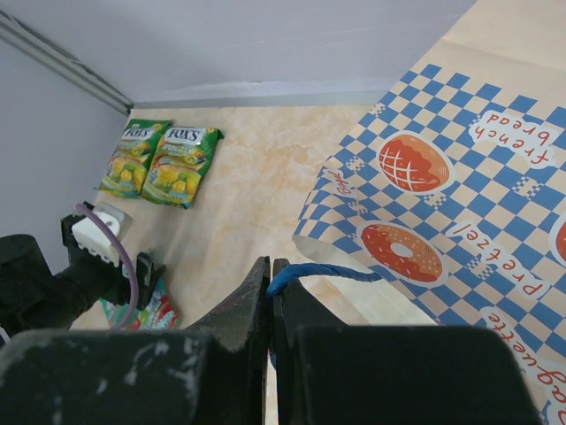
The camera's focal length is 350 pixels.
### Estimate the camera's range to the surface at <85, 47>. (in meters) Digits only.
0.639

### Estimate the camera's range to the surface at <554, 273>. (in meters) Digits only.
0.199

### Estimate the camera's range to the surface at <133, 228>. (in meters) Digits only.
0.634

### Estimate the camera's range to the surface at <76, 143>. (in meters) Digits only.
0.736

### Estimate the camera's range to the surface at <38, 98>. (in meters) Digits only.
0.667

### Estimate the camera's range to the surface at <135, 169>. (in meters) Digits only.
0.636

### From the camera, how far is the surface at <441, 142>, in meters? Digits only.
0.240

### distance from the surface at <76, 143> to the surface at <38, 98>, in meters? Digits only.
0.107

